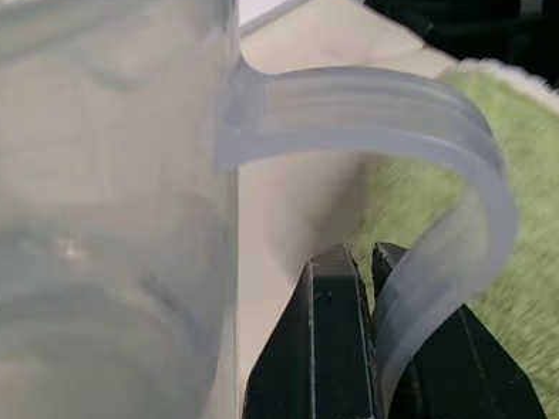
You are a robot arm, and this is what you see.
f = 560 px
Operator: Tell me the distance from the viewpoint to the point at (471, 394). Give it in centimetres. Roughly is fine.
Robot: 6 centimetres
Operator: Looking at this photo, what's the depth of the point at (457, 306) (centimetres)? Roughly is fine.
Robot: 7 centimetres
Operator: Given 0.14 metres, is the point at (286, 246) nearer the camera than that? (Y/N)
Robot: N
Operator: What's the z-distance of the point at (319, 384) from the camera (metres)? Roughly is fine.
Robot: 0.06 metres
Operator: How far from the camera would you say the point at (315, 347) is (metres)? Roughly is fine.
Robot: 0.07 metres
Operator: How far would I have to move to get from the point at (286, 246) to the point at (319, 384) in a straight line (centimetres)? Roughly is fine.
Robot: 13 centimetres
